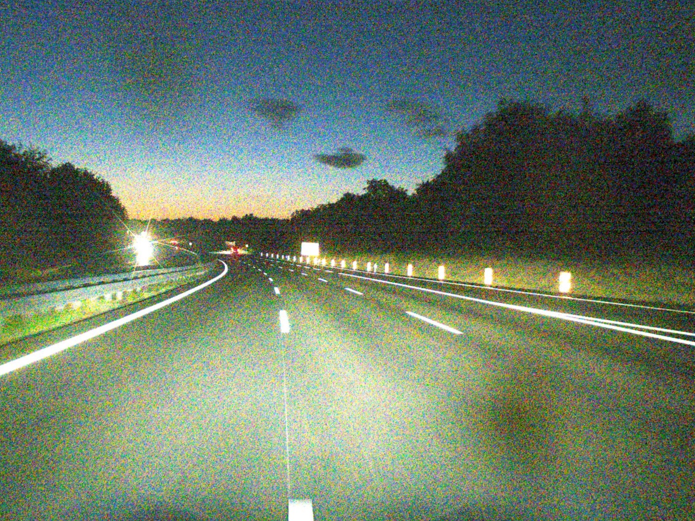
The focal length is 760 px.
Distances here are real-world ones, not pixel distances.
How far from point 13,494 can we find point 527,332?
13.3 meters

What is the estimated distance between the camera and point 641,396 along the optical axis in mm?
8876

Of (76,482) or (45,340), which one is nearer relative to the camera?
(76,482)

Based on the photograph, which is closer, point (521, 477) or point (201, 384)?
point (521, 477)

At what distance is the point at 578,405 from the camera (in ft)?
27.0

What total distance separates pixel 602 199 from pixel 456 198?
24668 millimetres

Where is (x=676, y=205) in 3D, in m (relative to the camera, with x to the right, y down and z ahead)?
(14.45, -2.30, 34.22)

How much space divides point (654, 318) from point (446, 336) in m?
7.92

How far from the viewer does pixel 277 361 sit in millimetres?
11486

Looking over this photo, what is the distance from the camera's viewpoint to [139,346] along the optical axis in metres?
13.3

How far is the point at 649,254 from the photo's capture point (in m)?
37.3

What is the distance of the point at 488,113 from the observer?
6253cm

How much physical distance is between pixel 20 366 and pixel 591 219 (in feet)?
113

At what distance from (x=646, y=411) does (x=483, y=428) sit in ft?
6.77

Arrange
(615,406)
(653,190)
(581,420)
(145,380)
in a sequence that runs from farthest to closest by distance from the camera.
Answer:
1. (653,190)
2. (145,380)
3. (615,406)
4. (581,420)

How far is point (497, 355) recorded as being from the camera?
12.7m

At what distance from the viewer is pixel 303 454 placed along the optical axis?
6.09 metres

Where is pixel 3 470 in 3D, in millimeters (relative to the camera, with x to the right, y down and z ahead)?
(-2510, 1456, 5477)

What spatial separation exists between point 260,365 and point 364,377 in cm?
173

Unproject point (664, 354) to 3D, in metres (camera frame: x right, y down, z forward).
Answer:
(5.27, 1.49, 12.97)

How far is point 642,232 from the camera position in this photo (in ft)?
127

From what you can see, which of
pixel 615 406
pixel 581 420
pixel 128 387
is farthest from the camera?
pixel 128 387

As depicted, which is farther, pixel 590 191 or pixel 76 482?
pixel 590 191
